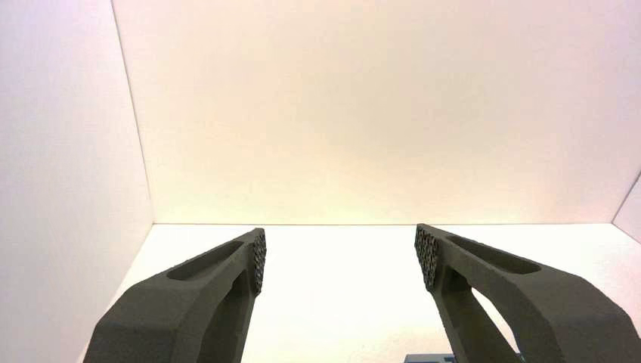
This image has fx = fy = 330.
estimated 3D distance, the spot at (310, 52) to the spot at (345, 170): 0.244 meters.
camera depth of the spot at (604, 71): 0.631 meters.
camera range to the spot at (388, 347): 0.492 meters.
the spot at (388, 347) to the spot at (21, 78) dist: 0.572 meters.
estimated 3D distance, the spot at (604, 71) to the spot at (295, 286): 0.722 meters.
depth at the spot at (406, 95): 0.623 meters.
